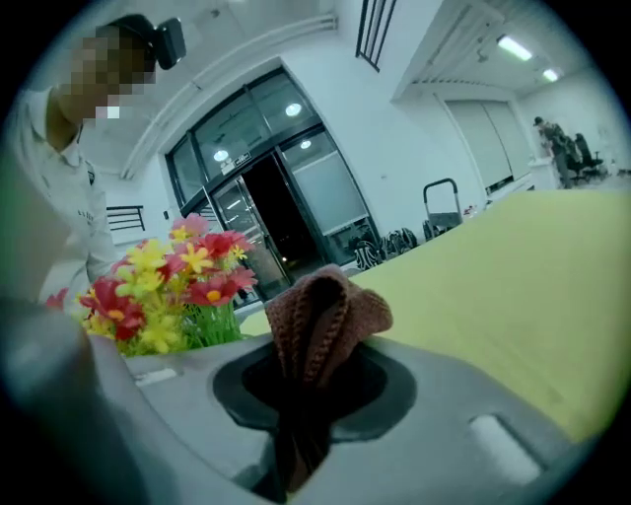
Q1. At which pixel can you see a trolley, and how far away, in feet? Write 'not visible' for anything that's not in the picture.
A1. <444, 202>, 6.7 ft

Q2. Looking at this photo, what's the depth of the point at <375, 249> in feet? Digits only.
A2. 7.3

